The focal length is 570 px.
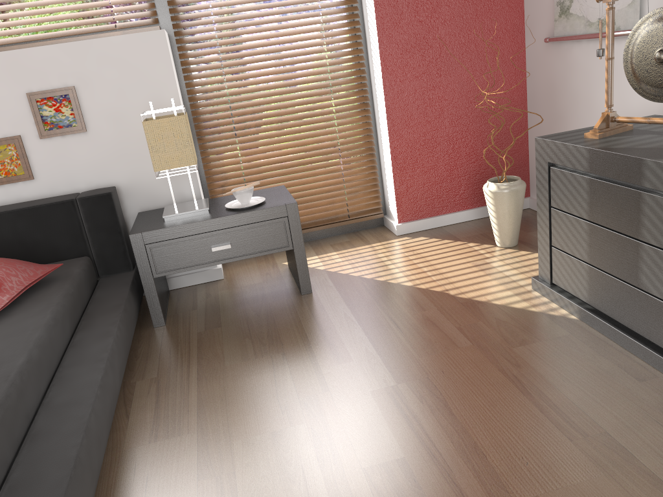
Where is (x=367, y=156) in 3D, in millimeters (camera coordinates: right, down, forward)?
(200, -511, 3201)

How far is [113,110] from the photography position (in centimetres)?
259

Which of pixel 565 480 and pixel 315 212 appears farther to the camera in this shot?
pixel 315 212

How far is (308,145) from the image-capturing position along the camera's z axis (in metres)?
3.17

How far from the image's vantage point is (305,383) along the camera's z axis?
1875 millimetres

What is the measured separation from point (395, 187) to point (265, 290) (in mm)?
935

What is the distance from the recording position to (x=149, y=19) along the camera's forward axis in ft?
9.11

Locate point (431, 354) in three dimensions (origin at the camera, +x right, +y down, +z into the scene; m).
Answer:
(0.34, 0.36, 1.93)

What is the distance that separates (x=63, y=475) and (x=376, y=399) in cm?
86

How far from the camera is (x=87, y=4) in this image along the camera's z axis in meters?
2.69

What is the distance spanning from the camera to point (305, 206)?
10.5ft

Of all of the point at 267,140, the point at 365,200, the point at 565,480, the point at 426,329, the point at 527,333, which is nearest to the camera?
the point at 565,480

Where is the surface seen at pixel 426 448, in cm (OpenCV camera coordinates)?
(25, 52, 150)

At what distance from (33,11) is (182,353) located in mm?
1762

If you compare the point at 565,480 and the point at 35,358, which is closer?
the point at 565,480

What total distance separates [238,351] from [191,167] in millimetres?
1018

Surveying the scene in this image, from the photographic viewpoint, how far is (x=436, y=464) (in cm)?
143

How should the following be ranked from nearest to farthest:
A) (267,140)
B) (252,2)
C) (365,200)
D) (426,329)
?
(426,329) → (252,2) → (267,140) → (365,200)

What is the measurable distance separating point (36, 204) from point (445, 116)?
2024 millimetres

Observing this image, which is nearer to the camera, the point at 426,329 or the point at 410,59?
the point at 426,329

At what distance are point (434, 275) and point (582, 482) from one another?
1.33 m

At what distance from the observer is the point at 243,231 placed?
95.8 inches

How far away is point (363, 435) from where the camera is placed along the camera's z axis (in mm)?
1580
